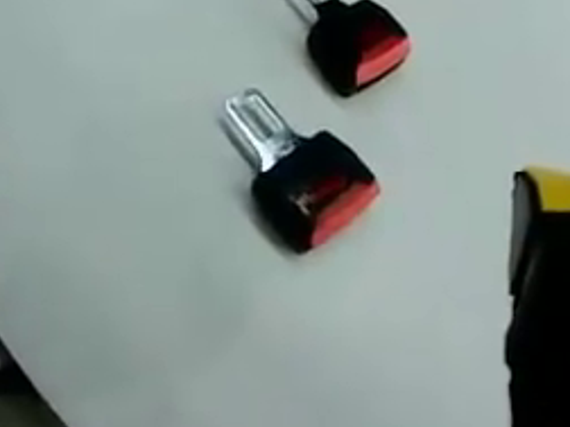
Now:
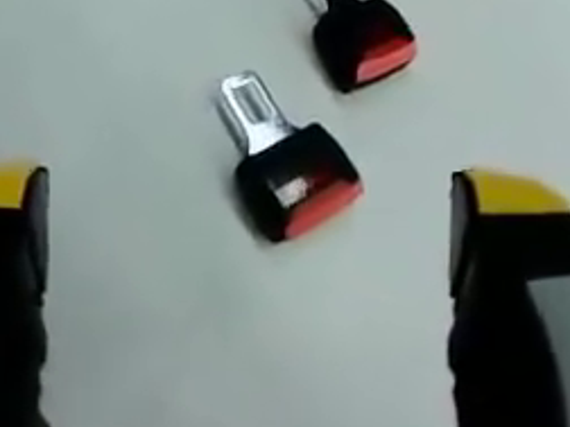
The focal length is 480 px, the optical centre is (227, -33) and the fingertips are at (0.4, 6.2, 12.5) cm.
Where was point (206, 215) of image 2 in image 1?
[224, 232]
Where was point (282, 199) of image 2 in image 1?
[303, 209]
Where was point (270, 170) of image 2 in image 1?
[287, 183]
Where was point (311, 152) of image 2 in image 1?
[323, 160]
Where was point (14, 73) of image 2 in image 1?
[9, 113]
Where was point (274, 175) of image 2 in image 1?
[293, 187]
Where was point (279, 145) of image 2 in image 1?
[291, 157]
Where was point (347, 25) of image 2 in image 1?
[339, 32]
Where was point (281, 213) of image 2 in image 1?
[305, 223]
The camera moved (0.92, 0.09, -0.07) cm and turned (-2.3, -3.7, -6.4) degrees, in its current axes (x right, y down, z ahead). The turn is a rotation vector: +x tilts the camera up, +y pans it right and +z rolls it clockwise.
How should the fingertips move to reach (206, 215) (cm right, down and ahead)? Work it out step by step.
Same point in image 1: (224, 232)
Lens distortion: significant, but it mostly cancels in the depth
Without the rotation = (224, 232) rotated by (2.3, 3.7, 6.4) degrees = (227, 207)
Disparity in x = 227 − 206 = 21 px
Pixels from centre = 227 − 227 = 0 px
Depth = (focal length × move right − pixels from centre × move ahead) / disparity = (480 × 0.92 − 0 × (-0.07)) / 21 = (441.6 − 0) / 21 = 441.6 / 21 = 21.0 cm
Right of the camera ≈ -1.0 cm
Down from the camera ≈ 12.0 cm
From the fingertips = (right, down, depth) − fingertips = (-1.0, 12.0, 21.0) − (0.4, 6.2, 12.5) = (-1.4, 5.8, 8.5) cm
Is that point where the fingertips would close? no
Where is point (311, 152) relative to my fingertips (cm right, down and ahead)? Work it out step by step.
Same point in image 1: (323, 160)
Lens distortion: significant, but it mostly cancels in the depth
Without the rotation = (323, 160) rotated by (2.3, 3.7, 6.4) degrees = (333, 152)
Disparity in x = 333 − 311 = 22 px
Pixels from centre = 333 − 227 = 106 px
Depth = (focal length × move right − pixels from centre × move ahead) / disparity = (480 × 0.92 − 106 × (-0.07)) / 22 = (441.6 − (-7.42)) / 22 = 449.02 / 22 = 20.4 cm
Right of the camera ≈ 3.8 cm
Down from the camera ≈ 8.4 cm
From the fingertips = (right, down, depth) − fingertips = (3.8, 8.4, 20.4) − (0.4, 6.2, 12.5) = (3.4, 2.2, 7.9) cm
Is that point where the fingertips would close? no
